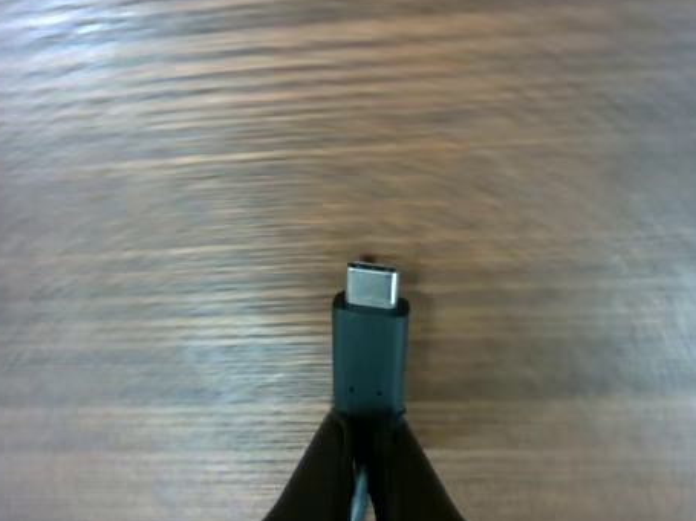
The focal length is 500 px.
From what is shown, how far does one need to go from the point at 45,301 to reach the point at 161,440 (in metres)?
0.035

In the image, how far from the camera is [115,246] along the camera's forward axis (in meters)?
0.082

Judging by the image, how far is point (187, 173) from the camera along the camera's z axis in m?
0.075

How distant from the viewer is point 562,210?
0.237 feet

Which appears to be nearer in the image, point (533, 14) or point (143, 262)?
point (533, 14)

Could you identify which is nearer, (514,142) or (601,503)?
(514,142)

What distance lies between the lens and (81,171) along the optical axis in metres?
0.076

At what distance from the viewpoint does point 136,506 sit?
11.1 centimetres

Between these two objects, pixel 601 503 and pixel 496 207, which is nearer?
pixel 496 207

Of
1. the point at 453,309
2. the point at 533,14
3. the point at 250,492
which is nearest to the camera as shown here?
the point at 533,14

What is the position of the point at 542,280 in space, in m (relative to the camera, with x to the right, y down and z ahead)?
(0.031, 0.003, 0.078)

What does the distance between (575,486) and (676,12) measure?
0.085 meters

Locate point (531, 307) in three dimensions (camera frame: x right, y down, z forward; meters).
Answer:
(0.030, 0.008, 0.080)

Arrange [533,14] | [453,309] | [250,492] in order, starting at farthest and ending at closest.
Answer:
[250,492] > [453,309] > [533,14]

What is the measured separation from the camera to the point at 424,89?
67 mm

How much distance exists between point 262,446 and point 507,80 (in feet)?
0.262

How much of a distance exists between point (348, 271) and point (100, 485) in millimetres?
77

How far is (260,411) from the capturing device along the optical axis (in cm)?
9.5

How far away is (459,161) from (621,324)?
1.56 inches

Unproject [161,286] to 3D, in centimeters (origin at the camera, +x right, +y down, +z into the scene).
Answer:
(-3.1, 0.4, 8.4)

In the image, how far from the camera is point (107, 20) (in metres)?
0.066

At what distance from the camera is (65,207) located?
0.079m
